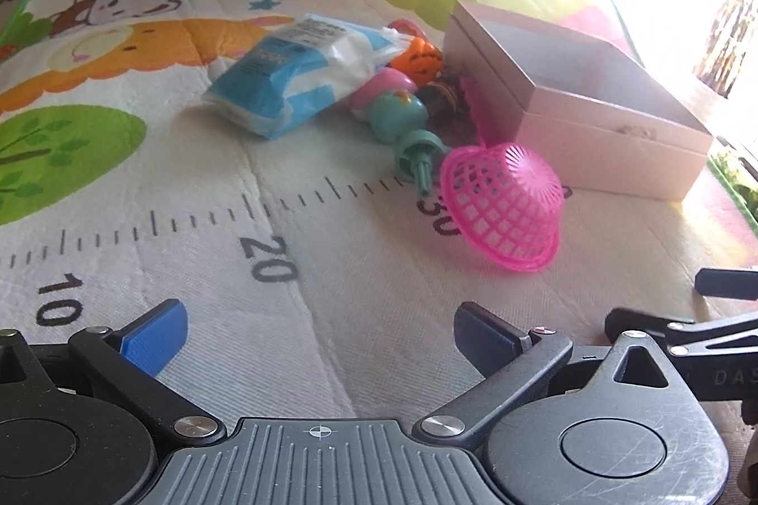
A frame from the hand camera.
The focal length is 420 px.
Q1. Compared to the pink basket located at (502,193), is the blue-and-white wipes pack more to the left or to the right in this photo?
A1. left

Q2. The pink box located at (552,107) doesn't move. Which way, right or left, does the blue-and-white wipes pack need to travel in the image to reach it?
A2. right

Q3. The blue-and-white wipes pack stays where it is. Does the pink basket located at (502,193) need to move up or down in the image to get there?
A3. up

Q4. is the pink box located at (552,107) down or up from the pink basket located at (502,193) in the frame
A4. up

